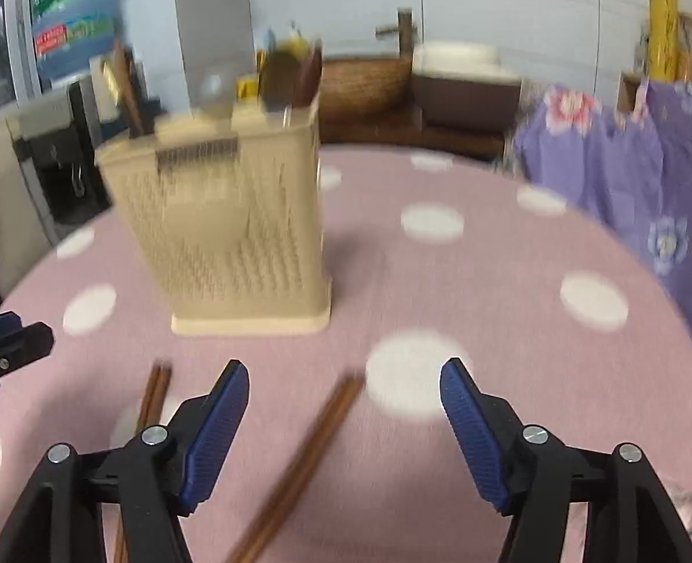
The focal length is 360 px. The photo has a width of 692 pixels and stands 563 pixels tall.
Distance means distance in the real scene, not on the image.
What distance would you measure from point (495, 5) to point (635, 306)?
1.02 metres

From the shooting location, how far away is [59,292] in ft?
1.05

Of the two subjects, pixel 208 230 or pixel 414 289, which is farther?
pixel 414 289

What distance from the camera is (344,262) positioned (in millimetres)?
329

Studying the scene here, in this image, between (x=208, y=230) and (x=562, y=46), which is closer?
(x=208, y=230)

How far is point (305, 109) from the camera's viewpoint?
0.20 m

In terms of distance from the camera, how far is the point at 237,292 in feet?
0.80

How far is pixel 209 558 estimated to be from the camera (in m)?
0.13

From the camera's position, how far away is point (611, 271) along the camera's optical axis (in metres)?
0.29

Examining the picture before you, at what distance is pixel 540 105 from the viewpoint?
610 millimetres

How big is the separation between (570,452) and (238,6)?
131.0 centimetres

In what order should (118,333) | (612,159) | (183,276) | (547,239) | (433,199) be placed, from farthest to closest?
(612,159)
(433,199)
(547,239)
(118,333)
(183,276)

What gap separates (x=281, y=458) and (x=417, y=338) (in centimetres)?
12.7

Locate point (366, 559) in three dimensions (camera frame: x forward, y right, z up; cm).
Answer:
(13.6, 1.0, -13.8)

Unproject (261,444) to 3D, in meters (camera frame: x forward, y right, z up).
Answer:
(0.192, -0.050, -0.097)

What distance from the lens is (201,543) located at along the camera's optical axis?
141 mm

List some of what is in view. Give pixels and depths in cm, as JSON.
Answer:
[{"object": "tabletop", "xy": [459, 477], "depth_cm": 16.8}, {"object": "basket", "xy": [227, 235], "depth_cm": 21.0}]

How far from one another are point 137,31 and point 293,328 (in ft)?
3.33
